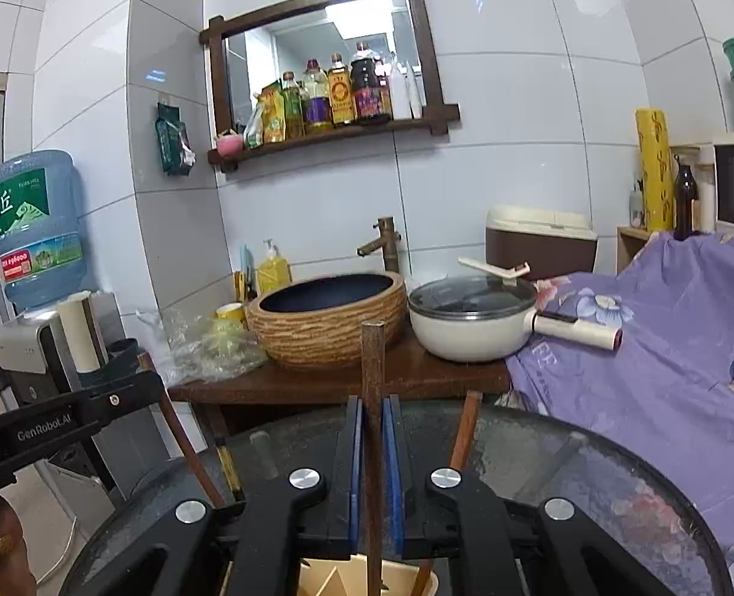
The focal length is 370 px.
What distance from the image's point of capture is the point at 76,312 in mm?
619

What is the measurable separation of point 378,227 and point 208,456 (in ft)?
2.36

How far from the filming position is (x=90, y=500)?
2.341 ft

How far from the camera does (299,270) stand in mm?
1173

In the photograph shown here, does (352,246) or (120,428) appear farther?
(352,246)

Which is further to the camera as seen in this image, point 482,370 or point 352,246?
point 352,246

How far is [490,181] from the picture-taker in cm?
101.6

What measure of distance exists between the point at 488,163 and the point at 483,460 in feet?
2.78

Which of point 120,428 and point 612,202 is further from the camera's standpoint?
point 612,202

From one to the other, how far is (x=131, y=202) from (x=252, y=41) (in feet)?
2.29

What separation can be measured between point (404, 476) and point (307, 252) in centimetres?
110.5

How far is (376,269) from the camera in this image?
1132mm

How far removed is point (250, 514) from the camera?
0.215ft

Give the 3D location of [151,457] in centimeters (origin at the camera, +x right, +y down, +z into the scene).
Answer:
(-64.2, 46.9, 88.7)

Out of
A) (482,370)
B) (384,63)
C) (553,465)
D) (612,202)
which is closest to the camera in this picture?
(553,465)

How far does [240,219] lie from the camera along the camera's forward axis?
1.15 meters

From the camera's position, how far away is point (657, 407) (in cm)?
46.5

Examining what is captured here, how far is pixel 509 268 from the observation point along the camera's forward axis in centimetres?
84.7

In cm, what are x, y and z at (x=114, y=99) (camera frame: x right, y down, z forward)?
(-64.6, -51.5, 68.2)

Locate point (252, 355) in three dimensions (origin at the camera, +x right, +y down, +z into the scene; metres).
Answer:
(-0.276, 0.136, 0.854)

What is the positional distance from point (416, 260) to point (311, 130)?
1.623 feet

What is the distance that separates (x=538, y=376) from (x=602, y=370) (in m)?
0.13

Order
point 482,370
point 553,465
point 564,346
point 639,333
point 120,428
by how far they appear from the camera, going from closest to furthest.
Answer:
point 553,465 → point 639,333 → point 564,346 → point 482,370 → point 120,428
